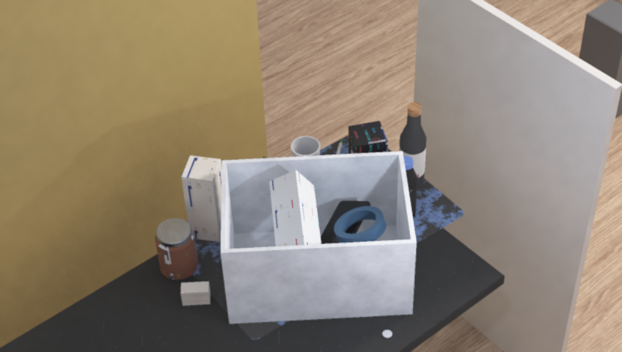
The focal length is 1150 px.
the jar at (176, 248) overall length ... 0.13m
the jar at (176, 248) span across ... 0.08m
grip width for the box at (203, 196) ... 0.08m
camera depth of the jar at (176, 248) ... 2.39m
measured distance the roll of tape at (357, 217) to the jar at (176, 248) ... 0.38m
